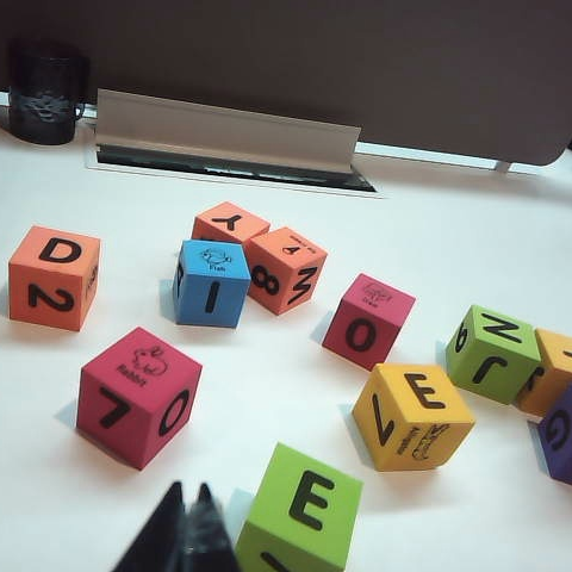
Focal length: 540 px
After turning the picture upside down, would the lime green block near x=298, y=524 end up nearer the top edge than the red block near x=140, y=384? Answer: yes
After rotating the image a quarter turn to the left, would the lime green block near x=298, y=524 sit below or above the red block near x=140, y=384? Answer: above
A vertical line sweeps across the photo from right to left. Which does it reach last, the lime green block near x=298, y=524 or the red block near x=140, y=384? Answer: the red block
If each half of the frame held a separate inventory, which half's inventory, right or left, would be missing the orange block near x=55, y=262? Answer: right
